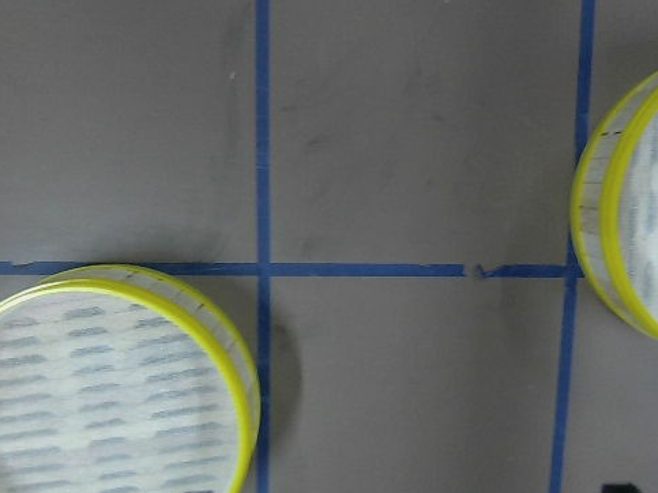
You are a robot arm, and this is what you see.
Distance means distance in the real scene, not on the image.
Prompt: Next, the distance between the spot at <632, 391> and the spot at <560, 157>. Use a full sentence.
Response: distance from the spot at <632, 391> to the spot at <560, 157> is roughly 7.9 inches

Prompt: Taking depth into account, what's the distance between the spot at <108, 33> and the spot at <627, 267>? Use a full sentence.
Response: The 3D distance between the spot at <108, 33> and the spot at <627, 267> comes to 16.4 inches.

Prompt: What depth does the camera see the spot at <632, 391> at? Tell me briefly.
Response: The camera depth at the spot at <632, 391> is 19.5 inches.

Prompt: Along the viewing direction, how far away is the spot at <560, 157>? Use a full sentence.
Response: From the viewpoint of this photo, the spot at <560, 157> is 18.7 inches away.

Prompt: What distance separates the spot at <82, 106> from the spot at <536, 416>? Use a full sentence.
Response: The real-world distance between the spot at <82, 106> and the spot at <536, 416> is approximately 16.7 inches.

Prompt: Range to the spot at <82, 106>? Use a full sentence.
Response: The camera sees the spot at <82, 106> at a depth of 18.8 inches.

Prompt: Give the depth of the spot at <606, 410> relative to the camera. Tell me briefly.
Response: The spot at <606, 410> is at a depth of 19.6 inches.

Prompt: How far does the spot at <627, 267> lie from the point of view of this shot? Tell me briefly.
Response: The spot at <627, 267> is at a depth of 17.8 inches.

